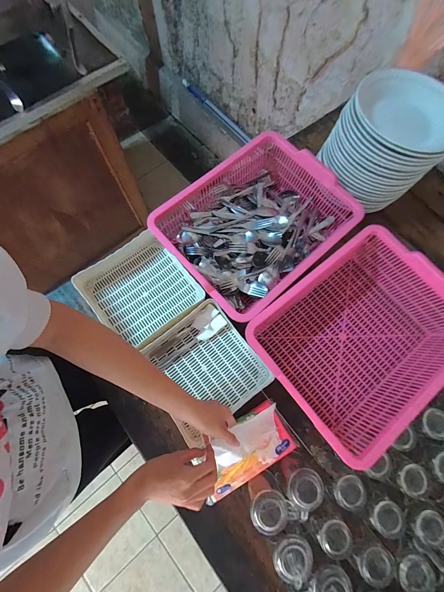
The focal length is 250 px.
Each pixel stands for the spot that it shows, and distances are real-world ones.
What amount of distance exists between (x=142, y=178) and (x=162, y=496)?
1.65m

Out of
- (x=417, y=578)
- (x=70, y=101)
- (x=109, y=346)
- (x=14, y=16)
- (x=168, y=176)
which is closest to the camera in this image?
(x=109, y=346)

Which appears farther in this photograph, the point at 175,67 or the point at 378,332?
the point at 175,67

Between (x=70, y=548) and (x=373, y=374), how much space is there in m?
0.60

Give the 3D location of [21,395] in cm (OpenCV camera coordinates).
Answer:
(-27.3, 13.6, 33.9)

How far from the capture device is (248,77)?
3.991 feet

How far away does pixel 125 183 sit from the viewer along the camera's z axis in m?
0.96

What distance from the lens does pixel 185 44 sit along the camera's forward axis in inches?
55.18

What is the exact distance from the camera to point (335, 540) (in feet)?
1.42

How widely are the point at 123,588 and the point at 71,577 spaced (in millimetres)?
1159

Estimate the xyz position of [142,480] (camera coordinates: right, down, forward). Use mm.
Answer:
(-114, 265, 357)

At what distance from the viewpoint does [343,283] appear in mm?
612

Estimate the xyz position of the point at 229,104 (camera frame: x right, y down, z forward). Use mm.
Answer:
(45, -1106, 1433)

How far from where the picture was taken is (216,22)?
1225 millimetres

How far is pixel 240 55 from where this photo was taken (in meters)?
1.19

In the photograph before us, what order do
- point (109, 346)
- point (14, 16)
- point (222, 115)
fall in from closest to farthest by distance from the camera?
point (109, 346), point (14, 16), point (222, 115)

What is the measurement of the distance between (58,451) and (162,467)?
165 mm

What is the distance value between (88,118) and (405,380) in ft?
3.37

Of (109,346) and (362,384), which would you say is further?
(362,384)

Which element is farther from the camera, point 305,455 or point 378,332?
point 378,332

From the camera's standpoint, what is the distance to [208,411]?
39.1cm

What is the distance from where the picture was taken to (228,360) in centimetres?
55.3

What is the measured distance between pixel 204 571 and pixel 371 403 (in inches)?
43.98
